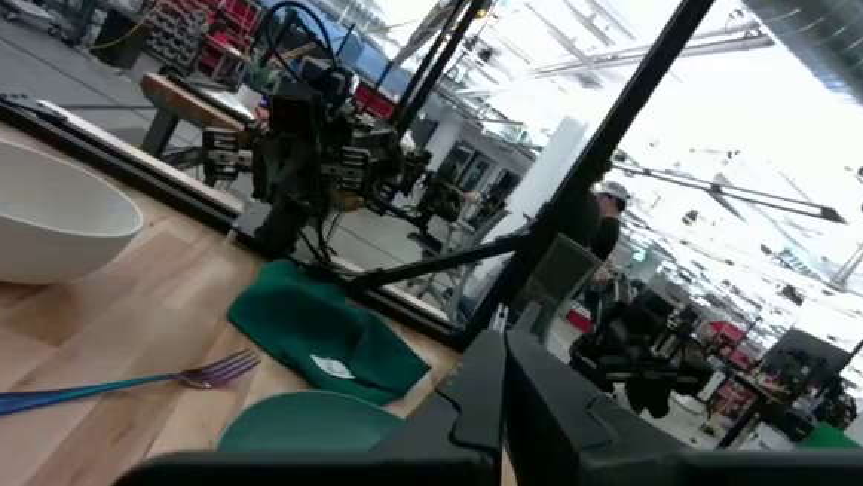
[request] The handle at (49,396) never gets reached by a sideways scan starting at the image centre if the scan goes which way, left or right?
[reply] right
[request] If you covered the half of the photo that doesn't show the handle at (49,396), which half would stay visible, left or right?
[reply] left
